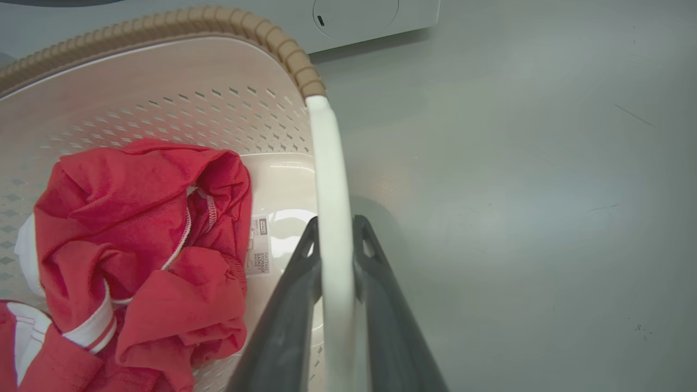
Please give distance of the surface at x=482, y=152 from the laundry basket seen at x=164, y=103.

0.243 m

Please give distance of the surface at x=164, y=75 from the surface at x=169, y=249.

0.112 m

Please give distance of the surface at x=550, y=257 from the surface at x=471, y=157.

0.097 m

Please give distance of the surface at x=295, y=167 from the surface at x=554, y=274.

0.218 m

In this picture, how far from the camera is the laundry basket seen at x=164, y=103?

0.186 m

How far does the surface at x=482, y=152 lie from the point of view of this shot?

0.218 m

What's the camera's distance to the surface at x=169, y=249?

0.176 m

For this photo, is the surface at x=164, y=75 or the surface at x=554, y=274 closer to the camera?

The surface at x=164, y=75

